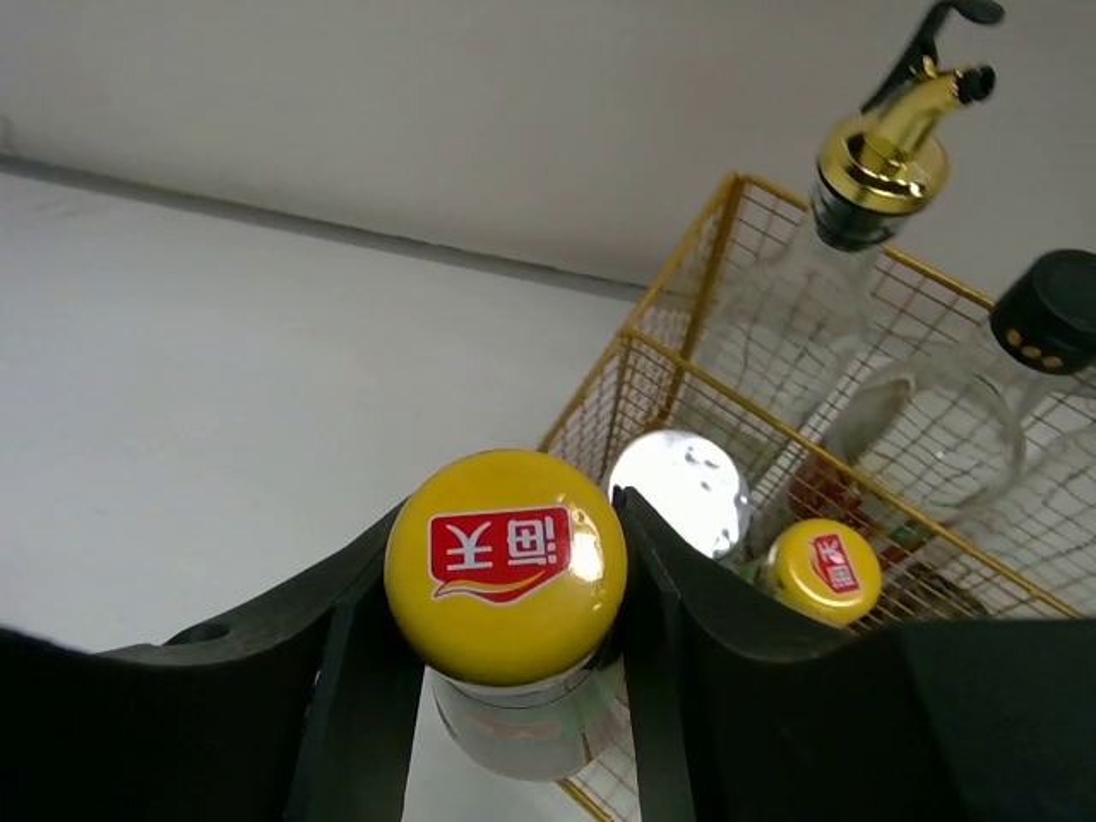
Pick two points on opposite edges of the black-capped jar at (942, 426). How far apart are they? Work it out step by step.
Actual size ≈ 6.2 cm
Edge pixels: (892, 363), (998, 495)
Size in the image = √((998 − 892)² + (495 − 363)²) = 169 px
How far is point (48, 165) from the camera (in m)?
0.627
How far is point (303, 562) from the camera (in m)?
0.438
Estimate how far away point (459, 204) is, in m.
0.545
